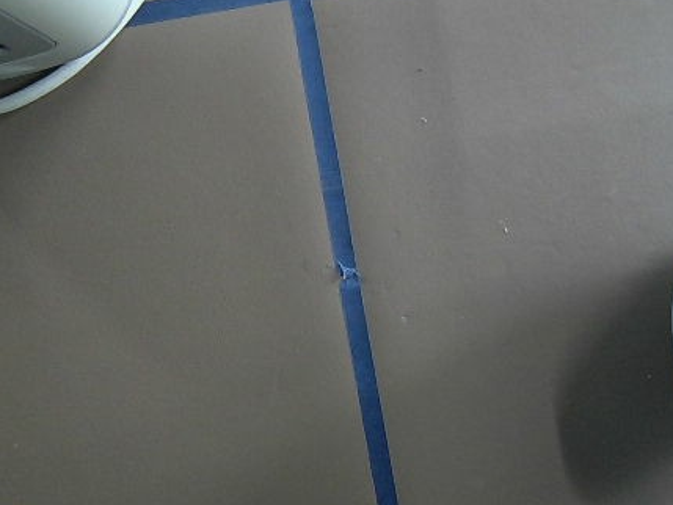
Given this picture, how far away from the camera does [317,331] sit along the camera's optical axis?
13.35 inches

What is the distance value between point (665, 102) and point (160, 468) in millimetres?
289

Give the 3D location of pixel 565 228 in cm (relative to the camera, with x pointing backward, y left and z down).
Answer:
(-33.7, -10.6, -1.1)

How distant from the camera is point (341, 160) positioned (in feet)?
1.10

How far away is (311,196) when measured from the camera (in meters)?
0.34

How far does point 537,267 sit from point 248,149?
14.4 cm

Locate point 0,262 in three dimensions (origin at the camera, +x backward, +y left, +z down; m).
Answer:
(-0.336, 0.154, 0.005)

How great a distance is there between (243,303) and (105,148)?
0.10 metres

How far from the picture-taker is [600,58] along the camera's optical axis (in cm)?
33.3

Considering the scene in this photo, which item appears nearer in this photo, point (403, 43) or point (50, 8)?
point (50, 8)

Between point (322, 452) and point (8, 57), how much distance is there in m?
0.22

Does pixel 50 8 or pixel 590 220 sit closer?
pixel 50 8

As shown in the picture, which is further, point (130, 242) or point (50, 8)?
point (130, 242)

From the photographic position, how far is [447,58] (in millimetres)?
333

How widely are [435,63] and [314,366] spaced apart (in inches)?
5.90

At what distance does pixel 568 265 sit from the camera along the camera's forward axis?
338 mm

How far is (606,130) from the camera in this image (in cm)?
33.5

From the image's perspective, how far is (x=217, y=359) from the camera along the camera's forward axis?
0.34 meters

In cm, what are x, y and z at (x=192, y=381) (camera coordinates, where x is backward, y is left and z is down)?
(-34.0, 6.7, 6.0)

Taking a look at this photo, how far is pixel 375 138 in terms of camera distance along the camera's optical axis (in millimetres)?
334

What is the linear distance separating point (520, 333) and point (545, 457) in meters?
0.06
